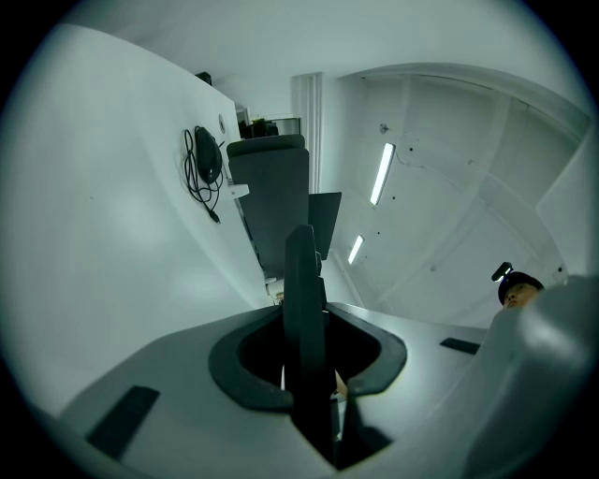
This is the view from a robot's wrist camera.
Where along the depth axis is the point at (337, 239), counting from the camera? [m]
5.10
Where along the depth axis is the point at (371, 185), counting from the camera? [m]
3.24
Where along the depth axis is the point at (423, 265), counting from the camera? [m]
2.34
